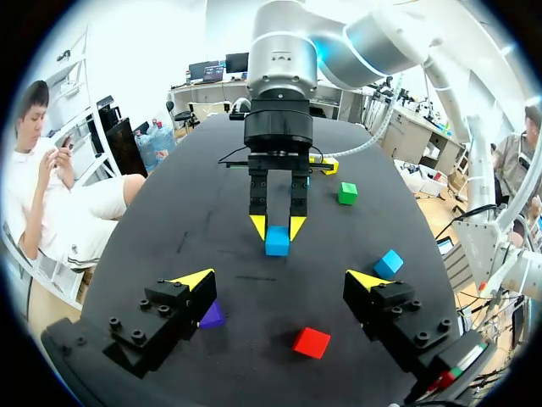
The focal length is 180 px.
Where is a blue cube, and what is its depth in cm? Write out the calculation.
Position in the image: (277, 236)
Endpoints: (277, 226), (277, 255)
Size in the image = 255 - 226 = 29 px
Actual size ~ 3.9 cm
Depth = focal length * actual size / size in the image = 180 * 3.9 / 29 = 24.2 cm
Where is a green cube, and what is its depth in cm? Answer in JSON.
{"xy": [349, 191], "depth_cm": 31.4}
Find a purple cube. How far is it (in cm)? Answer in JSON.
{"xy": [213, 318], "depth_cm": 15.8}
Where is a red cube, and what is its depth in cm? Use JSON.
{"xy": [311, 342], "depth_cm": 14.6}
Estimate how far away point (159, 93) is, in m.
1.705
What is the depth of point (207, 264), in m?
0.233
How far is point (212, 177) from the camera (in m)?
0.367
